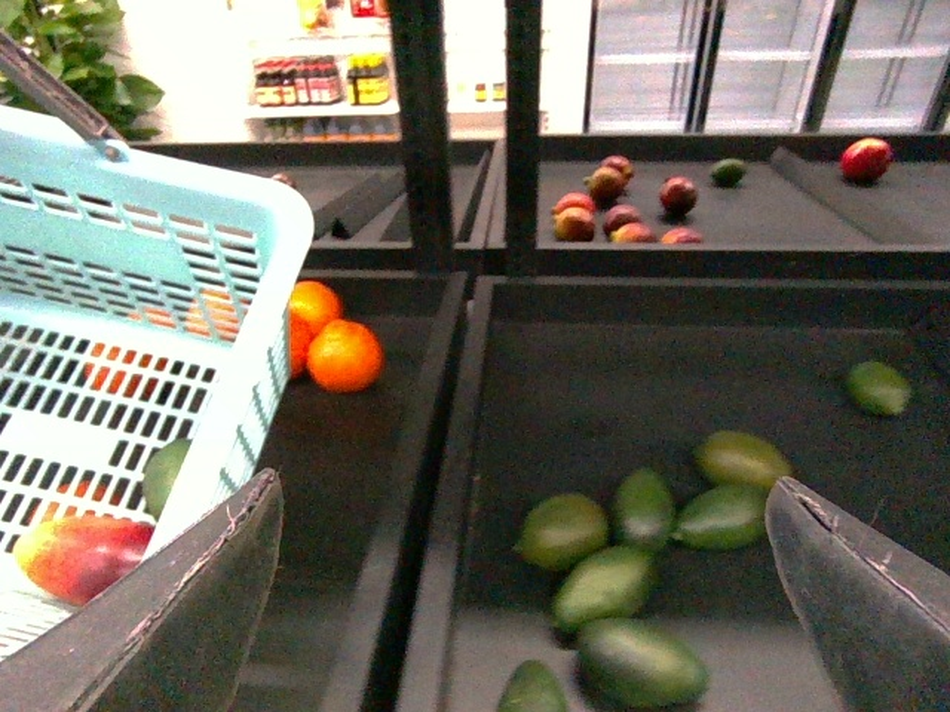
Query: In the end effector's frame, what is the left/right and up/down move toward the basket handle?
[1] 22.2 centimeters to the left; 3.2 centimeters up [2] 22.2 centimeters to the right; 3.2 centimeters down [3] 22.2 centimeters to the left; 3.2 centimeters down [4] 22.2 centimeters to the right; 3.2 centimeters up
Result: 1
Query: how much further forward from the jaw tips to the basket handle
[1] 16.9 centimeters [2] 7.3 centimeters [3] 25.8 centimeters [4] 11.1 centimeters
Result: 3
